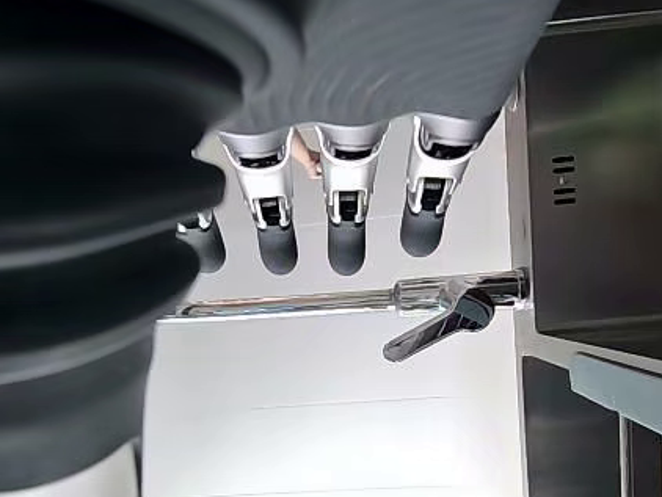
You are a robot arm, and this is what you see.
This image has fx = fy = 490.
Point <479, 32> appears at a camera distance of 88 millimetres.
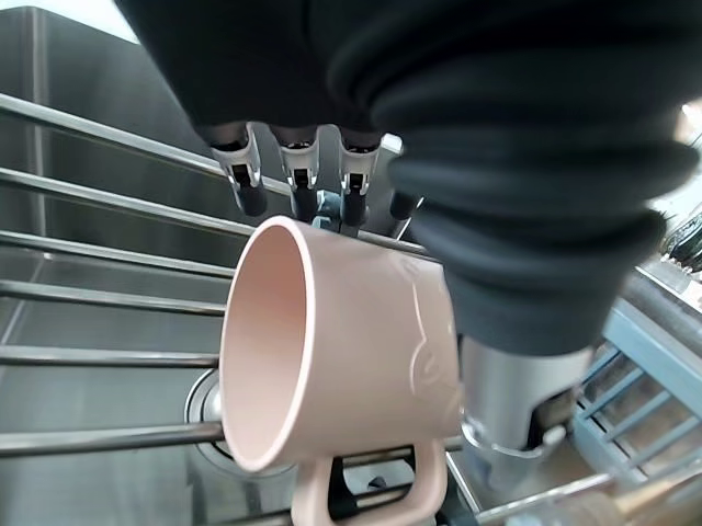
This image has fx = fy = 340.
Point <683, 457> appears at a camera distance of 193 millimetres.
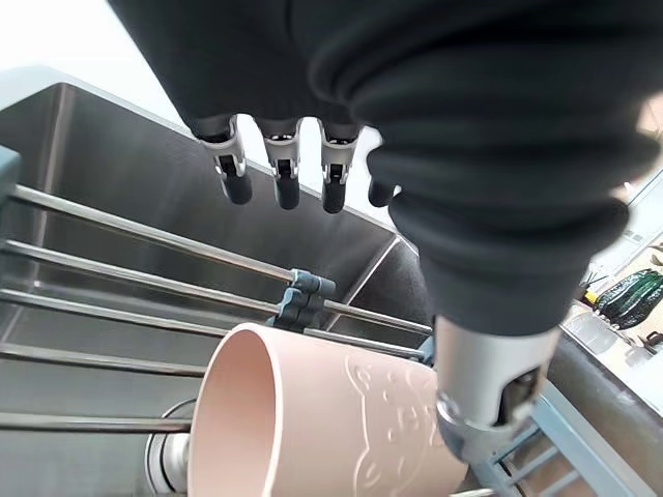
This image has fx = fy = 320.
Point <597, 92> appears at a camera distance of 36 millimetres.
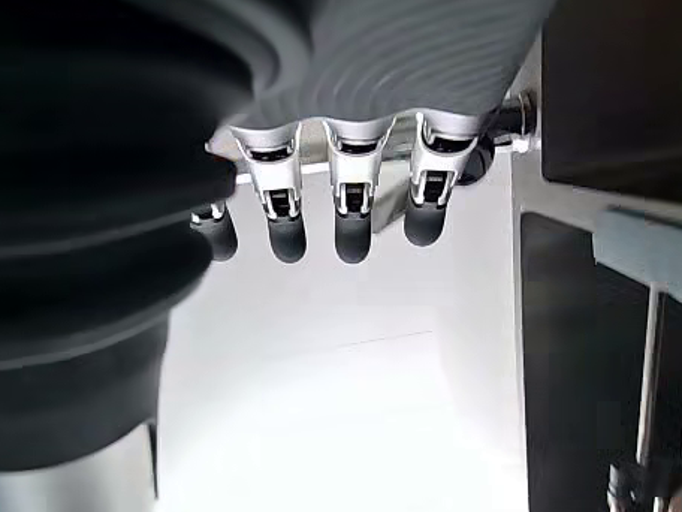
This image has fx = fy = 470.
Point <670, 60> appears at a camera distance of 336 millimetres.
